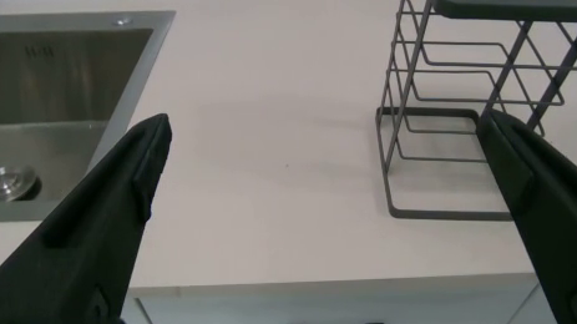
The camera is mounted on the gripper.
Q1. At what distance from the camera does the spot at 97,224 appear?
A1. Somewhere near 85 mm.

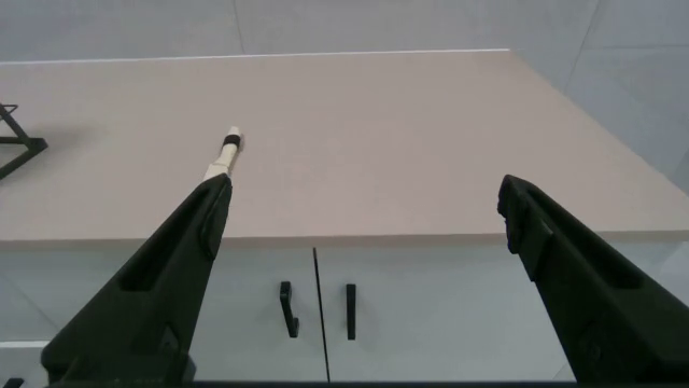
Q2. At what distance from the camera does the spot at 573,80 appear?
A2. Somewhere near 871 mm.

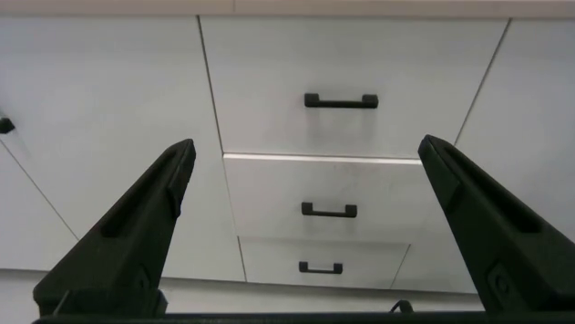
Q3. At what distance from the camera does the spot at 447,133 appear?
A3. Somewhere near 447 mm.

